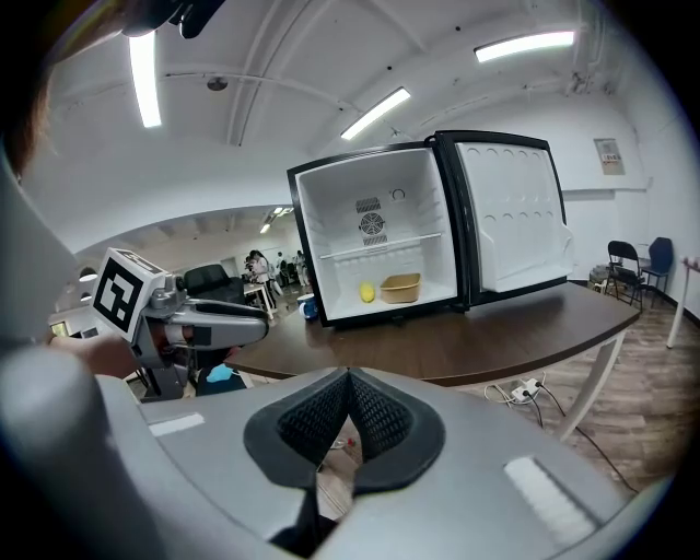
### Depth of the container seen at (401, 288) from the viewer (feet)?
1.4

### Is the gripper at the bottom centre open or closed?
Nearly closed, fingertips together

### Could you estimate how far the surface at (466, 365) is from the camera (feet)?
0.8

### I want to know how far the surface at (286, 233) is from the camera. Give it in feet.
15.8

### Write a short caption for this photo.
A gripper faces an open mini fridge on a brown table, with a yellow item and a tan basket inside.

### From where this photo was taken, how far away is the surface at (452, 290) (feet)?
1.4

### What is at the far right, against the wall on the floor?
Dark chairs

